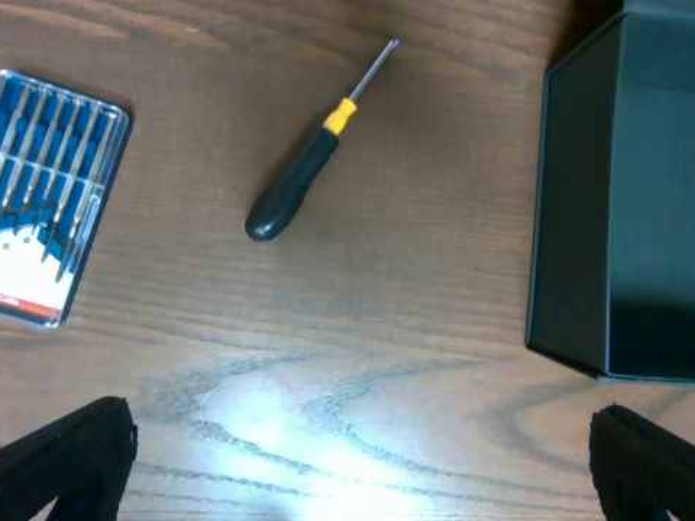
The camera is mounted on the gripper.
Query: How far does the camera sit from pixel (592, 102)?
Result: 9.7 inches
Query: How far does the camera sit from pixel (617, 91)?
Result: 8.9 inches
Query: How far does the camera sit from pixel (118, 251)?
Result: 11.0 inches
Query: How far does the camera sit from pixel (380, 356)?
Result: 11.5 inches
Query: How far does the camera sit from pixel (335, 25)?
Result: 11.5 inches
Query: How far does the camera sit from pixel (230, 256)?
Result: 11.2 inches
